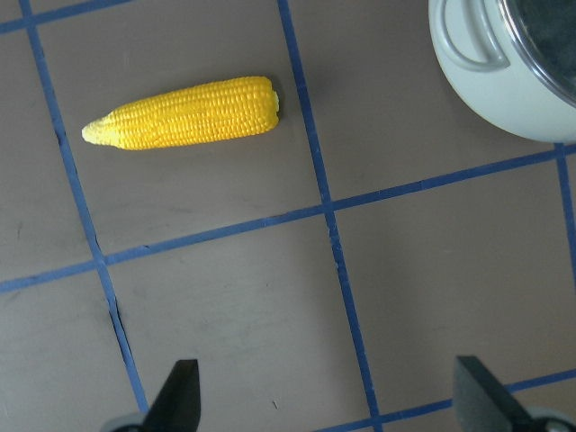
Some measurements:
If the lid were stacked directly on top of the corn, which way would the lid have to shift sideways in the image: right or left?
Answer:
left
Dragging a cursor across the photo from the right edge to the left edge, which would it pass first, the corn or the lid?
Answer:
the lid
